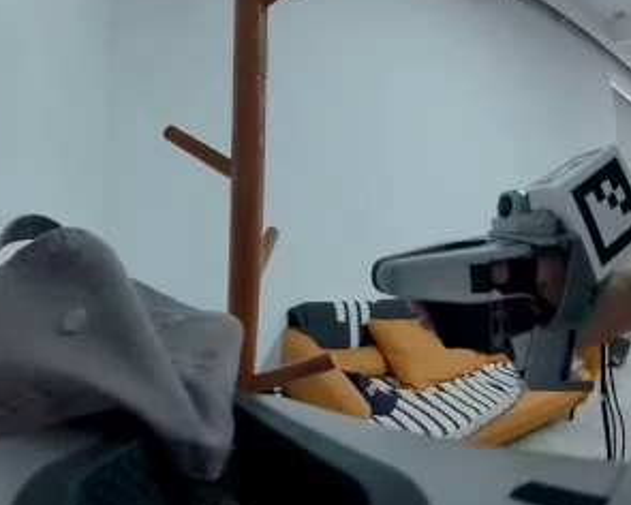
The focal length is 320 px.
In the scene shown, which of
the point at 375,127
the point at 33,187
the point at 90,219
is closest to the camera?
the point at 33,187

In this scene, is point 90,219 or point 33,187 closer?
point 33,187

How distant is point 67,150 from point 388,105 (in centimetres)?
142.9

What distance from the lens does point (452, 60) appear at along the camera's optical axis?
1.72 meters

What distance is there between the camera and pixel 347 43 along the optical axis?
4.664ft

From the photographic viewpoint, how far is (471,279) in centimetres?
21.4

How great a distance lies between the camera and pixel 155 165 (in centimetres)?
112.0

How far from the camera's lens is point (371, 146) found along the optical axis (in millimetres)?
1542

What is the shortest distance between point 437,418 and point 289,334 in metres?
0.68

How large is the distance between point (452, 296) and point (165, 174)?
46.84 inches

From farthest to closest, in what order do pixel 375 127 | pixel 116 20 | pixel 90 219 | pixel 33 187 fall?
pixel 375 127 > pixel 116 20 > pixel 90 219 > pixel 33 187

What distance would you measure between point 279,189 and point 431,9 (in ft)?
4.61

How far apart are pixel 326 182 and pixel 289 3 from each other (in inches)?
33.40

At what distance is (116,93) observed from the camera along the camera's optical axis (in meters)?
1.00

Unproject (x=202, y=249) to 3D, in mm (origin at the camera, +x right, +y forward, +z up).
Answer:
(-456, 1257, 12)

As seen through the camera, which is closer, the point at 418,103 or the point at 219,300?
the point at 219,300

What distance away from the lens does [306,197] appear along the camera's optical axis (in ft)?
4.70

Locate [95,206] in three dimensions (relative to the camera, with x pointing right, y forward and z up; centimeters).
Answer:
(-71.8, 89.0, 15.6)

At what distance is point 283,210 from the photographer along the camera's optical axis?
4.573 feet

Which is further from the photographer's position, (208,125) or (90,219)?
(208,125)

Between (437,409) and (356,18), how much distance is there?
68.42 inches

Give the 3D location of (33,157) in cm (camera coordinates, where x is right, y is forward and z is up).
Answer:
(-53.3, 44.9, 19.2)

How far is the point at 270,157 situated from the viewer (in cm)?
133.2
